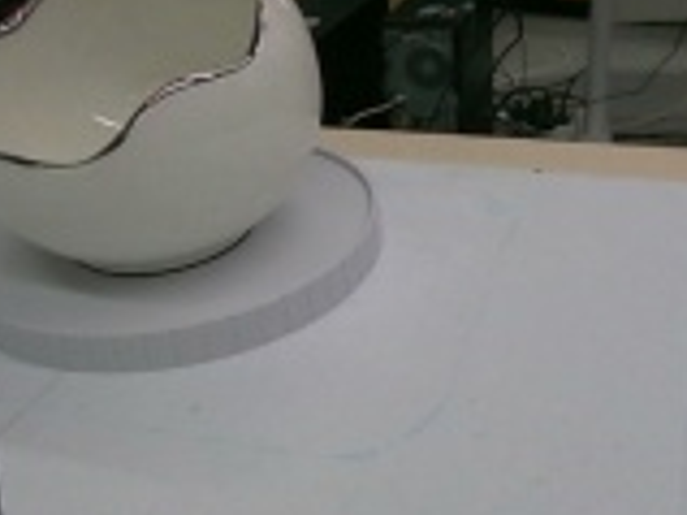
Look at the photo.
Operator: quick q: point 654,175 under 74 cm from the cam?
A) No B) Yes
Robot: B)
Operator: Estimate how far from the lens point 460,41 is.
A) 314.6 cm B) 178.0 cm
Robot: B)
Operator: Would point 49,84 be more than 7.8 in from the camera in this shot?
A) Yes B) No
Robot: A)
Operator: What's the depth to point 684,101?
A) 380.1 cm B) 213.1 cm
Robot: B)
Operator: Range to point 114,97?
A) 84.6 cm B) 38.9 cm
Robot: B)
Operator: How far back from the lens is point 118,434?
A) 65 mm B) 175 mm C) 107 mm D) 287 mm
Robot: D)
